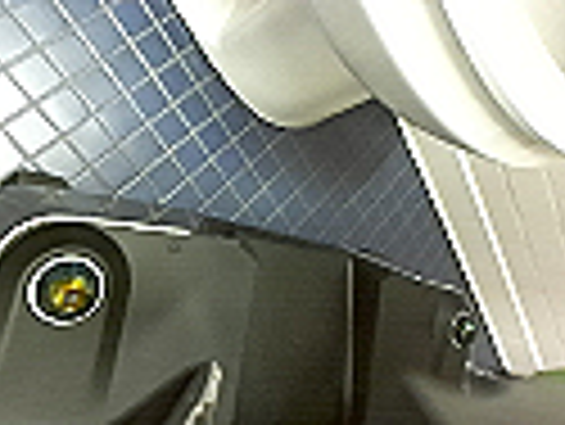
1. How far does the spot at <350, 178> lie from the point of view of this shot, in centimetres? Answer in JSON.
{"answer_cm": 86.0}
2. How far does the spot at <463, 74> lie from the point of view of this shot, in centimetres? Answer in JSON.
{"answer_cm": 34.9}
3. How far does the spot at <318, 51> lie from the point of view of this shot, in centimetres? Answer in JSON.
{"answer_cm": 52.9}
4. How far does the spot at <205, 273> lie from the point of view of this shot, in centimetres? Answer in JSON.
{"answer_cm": 38.3}
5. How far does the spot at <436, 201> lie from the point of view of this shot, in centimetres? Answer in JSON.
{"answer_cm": 103.4}
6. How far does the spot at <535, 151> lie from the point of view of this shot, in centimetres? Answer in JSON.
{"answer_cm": 41.7}
